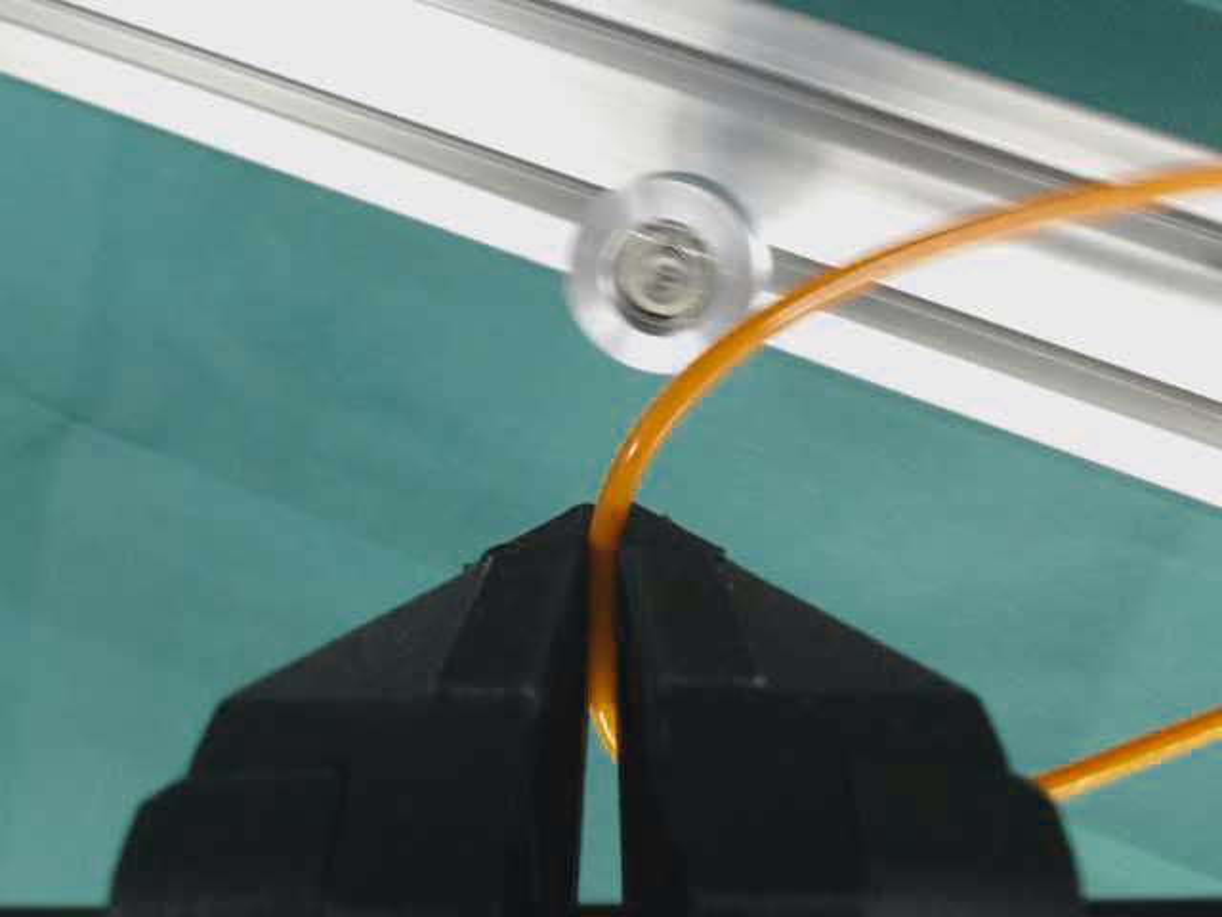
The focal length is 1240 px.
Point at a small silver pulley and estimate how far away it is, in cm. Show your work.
Pixel: (673, 262)
Edges: (589, 337), (729, 197)
Apparent span = sqrt((729 - 589)**2 + (337 - 197)**2) = 198 px
Physical span ~ 3.4 cm
Distance from the camera = focal length * physical span / apparent span = 1240 * 3.4 / 198 = 21.3 cm
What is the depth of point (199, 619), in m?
0.342
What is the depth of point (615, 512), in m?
0.144
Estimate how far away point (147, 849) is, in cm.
6.8
